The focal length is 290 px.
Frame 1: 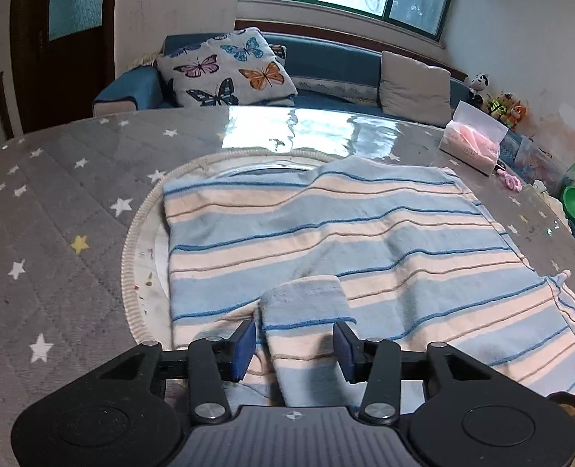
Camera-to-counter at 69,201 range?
Around 26.0 cm.
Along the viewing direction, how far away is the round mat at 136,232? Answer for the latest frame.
Depth: 23.9 cm.
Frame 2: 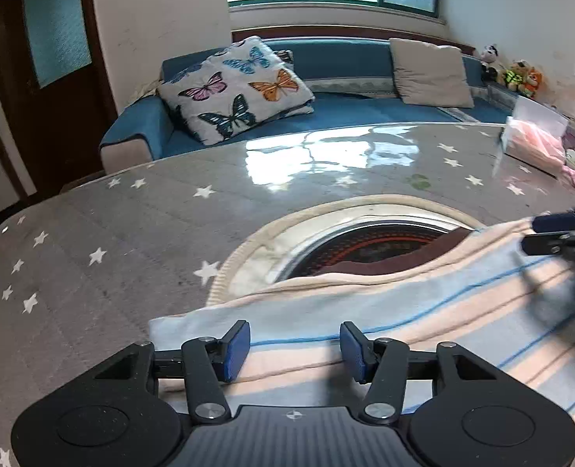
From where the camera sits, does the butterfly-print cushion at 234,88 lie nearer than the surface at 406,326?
No.
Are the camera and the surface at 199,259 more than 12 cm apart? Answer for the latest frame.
Yes.
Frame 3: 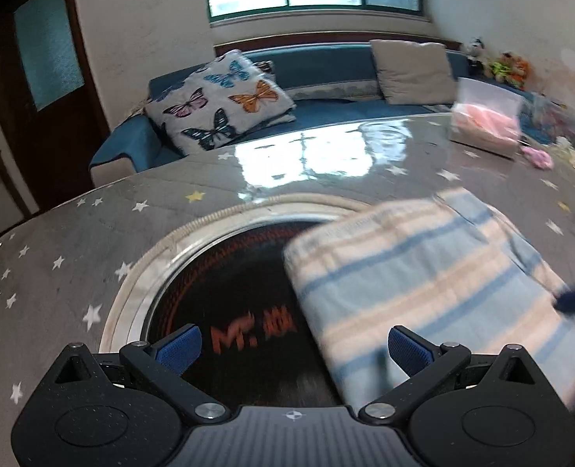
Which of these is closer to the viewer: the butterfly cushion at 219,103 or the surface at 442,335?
The surface at 442,335 is nearer.
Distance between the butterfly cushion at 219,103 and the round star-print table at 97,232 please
My estimate is 112.8 cm.
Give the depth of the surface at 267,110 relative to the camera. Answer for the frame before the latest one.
It's roughly 125.6 cm from the lens.
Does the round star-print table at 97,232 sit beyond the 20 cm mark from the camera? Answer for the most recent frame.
Yes.
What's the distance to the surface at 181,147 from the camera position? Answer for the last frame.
The surface at 181,147 sits about 124.2 cm away.
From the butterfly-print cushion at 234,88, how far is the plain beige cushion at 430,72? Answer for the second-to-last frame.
Roughly 125.1 cm.
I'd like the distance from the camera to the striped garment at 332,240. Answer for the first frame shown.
Maybe 26.3 cm.
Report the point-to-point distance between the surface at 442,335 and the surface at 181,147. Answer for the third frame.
It comes to 131.6 cm.
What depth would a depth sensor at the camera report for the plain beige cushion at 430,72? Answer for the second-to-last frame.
The plain beige cushion at 430,72 sits about 151.4 cm away.
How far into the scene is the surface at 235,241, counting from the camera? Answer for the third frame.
Maybe 28.6 cm.
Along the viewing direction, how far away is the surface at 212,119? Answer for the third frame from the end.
Depth: 44.1 cm.
